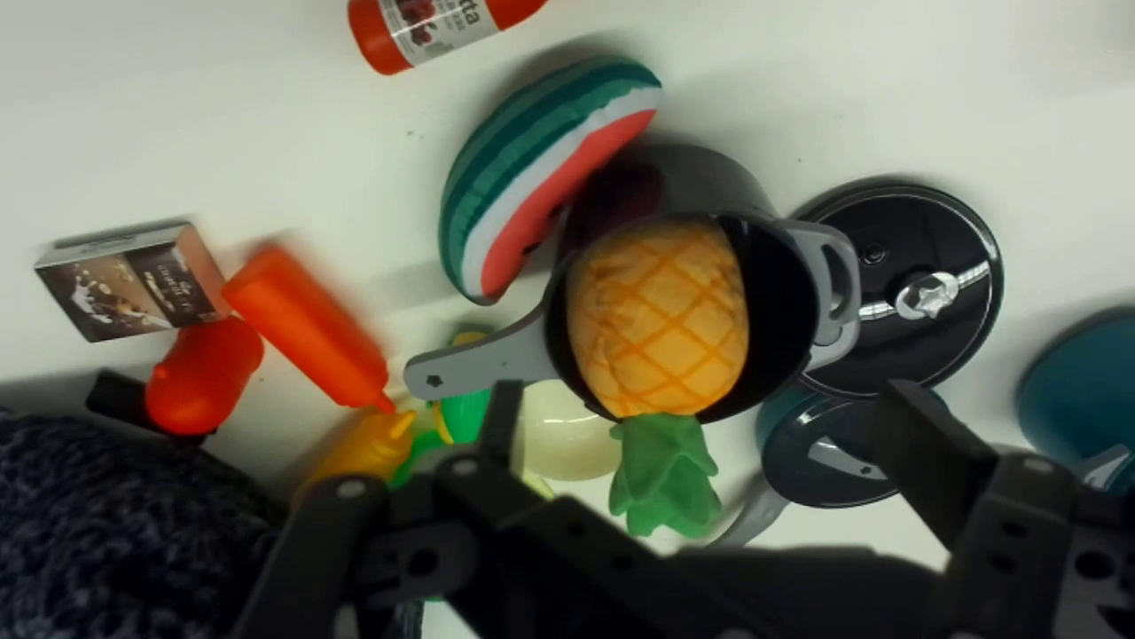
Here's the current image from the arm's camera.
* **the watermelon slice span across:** 0.05 metres
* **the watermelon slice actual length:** 0.12 metres
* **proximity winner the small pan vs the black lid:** the black lid
